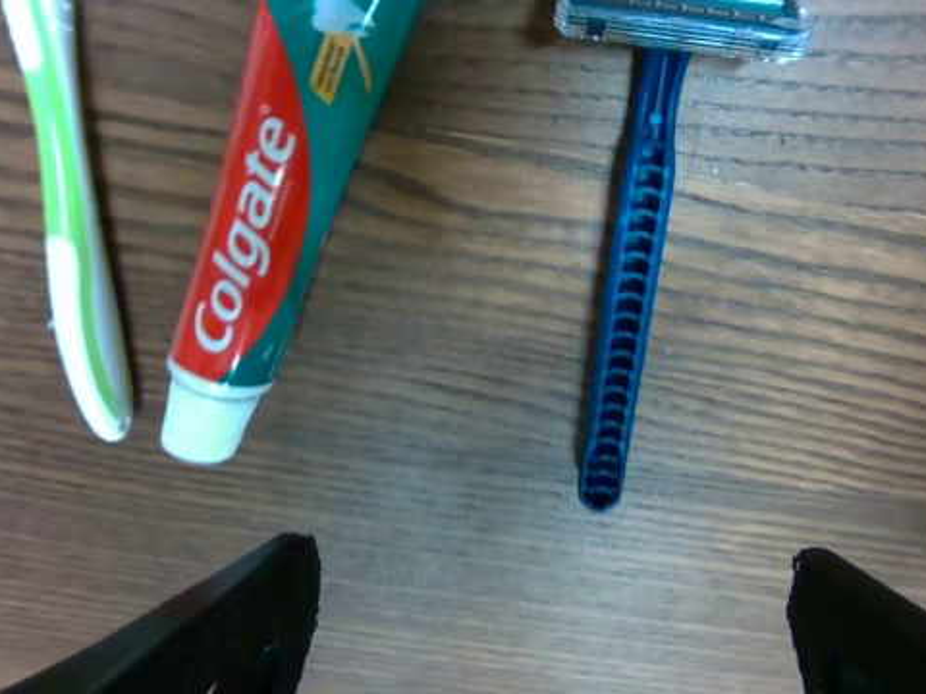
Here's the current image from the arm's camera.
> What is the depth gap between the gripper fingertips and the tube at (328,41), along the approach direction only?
5.3cm forward.
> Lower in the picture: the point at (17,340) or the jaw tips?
In the picture, the jaw tips appear lower than the point at (17,340).
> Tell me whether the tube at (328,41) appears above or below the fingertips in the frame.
The tube at (328,41) appears above the fingertips in the frame.
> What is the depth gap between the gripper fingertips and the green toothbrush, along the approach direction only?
6.2cm forward.
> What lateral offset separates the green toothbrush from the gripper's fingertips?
Just about 9.5cm left.
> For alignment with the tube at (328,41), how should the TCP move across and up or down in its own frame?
Shift 3.9cm left and 7.3cm up.
